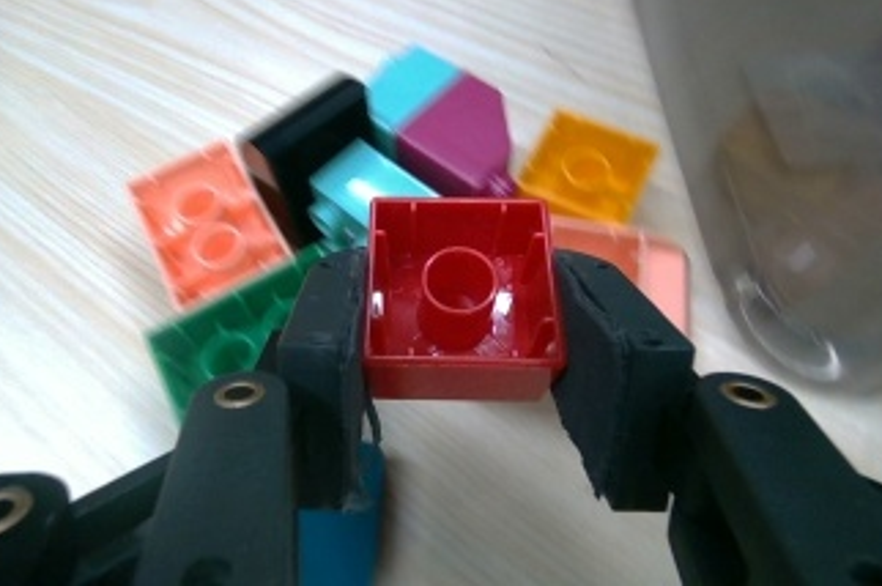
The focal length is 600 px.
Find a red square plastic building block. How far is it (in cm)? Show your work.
Position in the image: (461, 332)
Edge pixels: (464, 201), (464, 398)
Size in the image = 398 - 201 = 197 px
Real size ~ 3.4 cm
Distance from the camera = focal length * real size / size in the image = 600 * 3.4 / 197 = 10.4 cm
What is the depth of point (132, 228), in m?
0.190
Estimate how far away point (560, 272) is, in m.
0.094
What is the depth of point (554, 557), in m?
0.136
